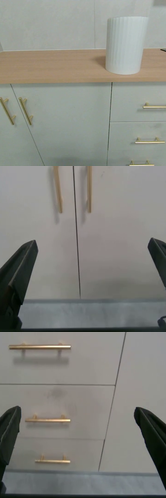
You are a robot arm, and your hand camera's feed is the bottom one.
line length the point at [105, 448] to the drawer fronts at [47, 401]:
0.337m
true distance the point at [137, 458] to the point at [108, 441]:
0.193m
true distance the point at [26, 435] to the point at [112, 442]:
0.351m
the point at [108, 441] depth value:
0.637m
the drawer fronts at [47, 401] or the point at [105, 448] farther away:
the point at [105, 448]
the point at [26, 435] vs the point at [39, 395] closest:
the point at [39, 395]
